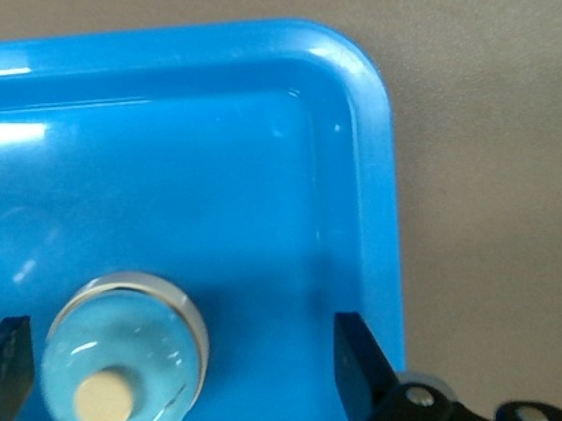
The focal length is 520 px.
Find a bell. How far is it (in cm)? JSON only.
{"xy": [121, 363], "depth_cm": 18.1}
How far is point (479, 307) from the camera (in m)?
0.209
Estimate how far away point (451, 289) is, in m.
0.209
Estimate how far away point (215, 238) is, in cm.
21.2
